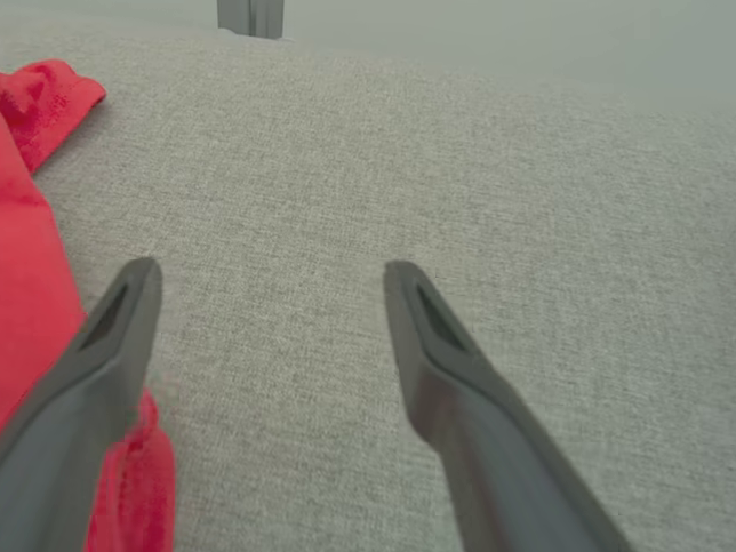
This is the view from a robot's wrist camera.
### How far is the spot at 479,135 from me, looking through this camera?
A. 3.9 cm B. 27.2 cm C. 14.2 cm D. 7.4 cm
B.

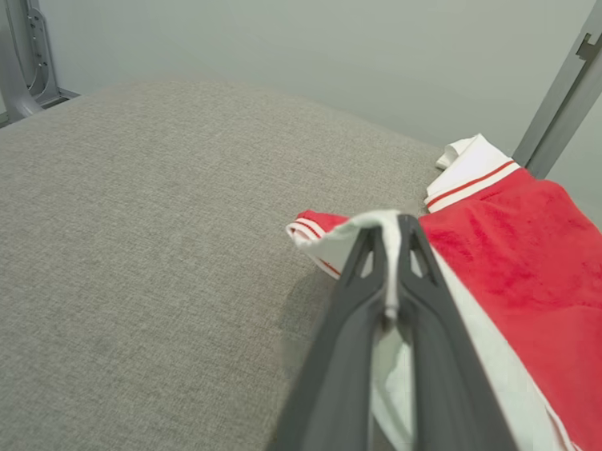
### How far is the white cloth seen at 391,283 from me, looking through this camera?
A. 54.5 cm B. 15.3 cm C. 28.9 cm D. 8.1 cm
D.

